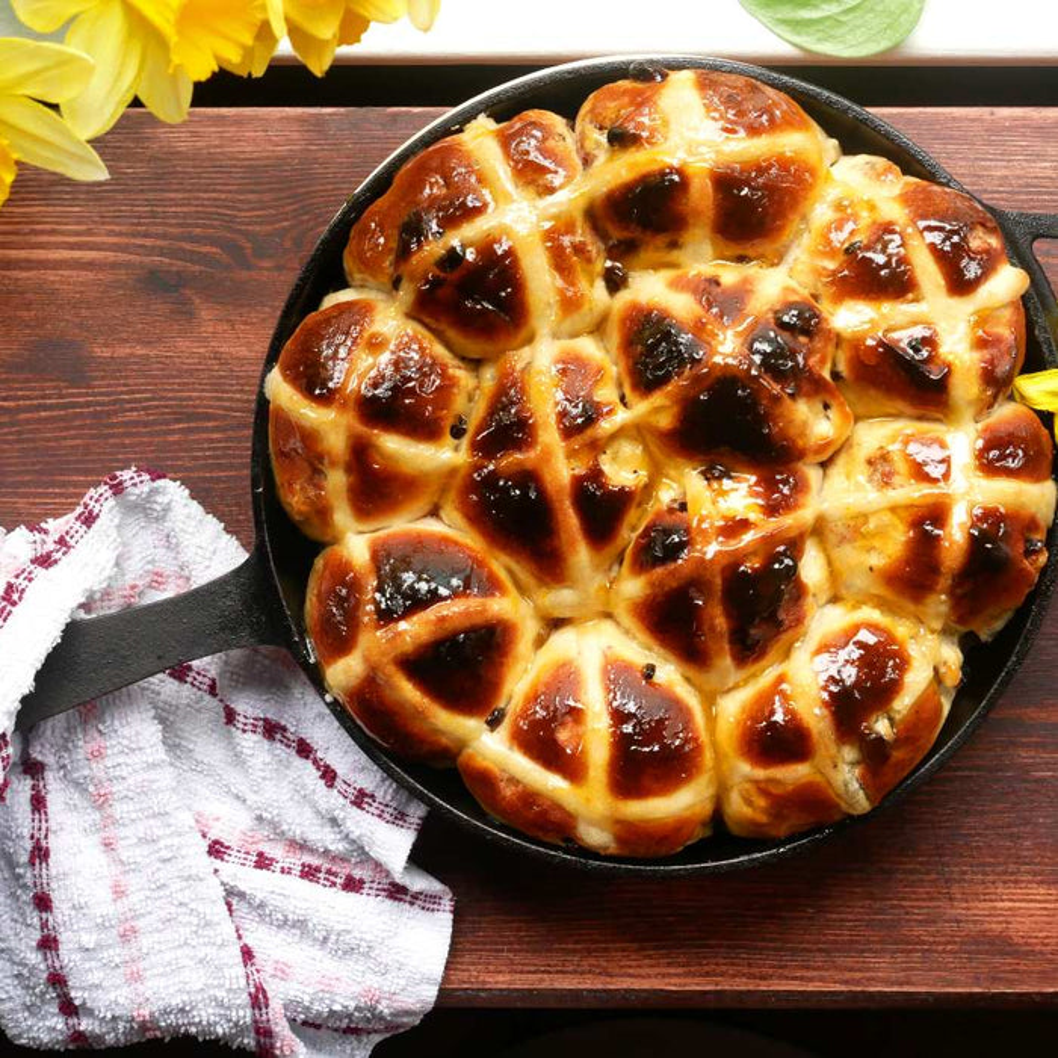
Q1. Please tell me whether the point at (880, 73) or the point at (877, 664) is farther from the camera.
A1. The point at (880, 73) is the more distant one.

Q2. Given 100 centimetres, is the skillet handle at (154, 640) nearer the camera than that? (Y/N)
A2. Y

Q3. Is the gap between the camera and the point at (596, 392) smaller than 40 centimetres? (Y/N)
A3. N

